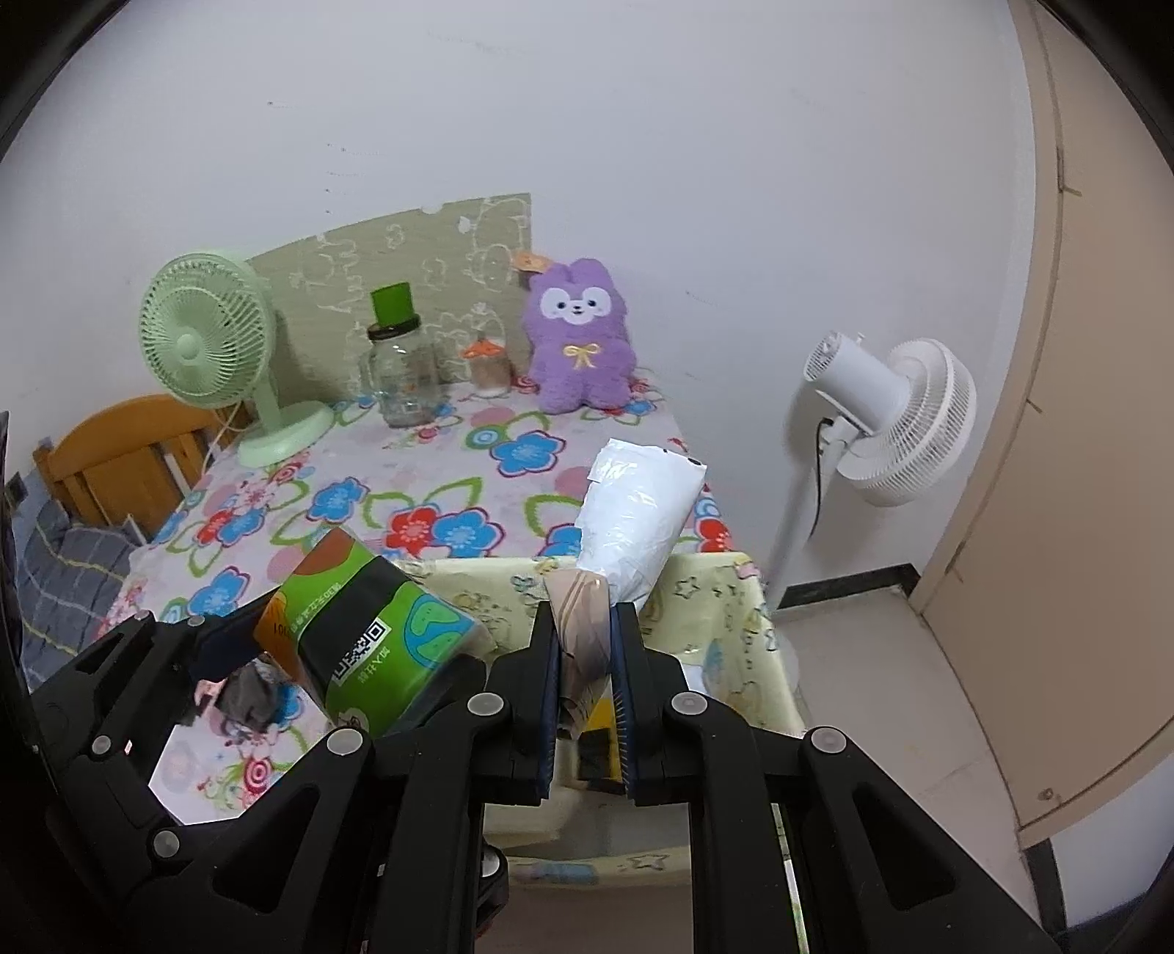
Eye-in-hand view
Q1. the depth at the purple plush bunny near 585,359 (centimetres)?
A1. Roughly 53.5 cm.

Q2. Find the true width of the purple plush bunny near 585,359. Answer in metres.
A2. Around 0.123 m, I'd say.

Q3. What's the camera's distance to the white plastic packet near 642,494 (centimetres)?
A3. Estimated at 13.3 cm.

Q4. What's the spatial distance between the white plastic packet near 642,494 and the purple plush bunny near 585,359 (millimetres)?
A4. roughly 439 mm

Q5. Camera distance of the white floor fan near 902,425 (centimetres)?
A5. The depth is 52.2 cm.

